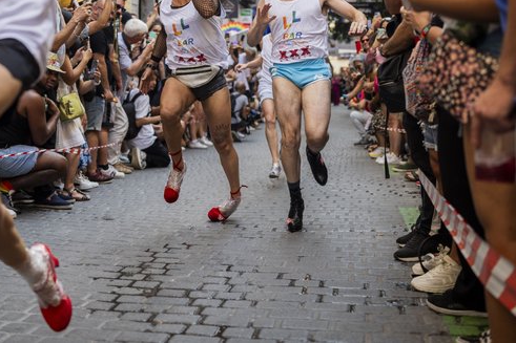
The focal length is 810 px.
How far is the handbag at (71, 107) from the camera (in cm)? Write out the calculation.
Endpoints: (66, 94), (75, 119)
Physical size ≈ 28.5 cm
Apparent size = √((75 − 66)² + (119 − 94)²) = 27 px
Distance from the camera = focal length × physical size ÷ apparent size = 810 × 28.5 ÷ 27 = 855.0 cm
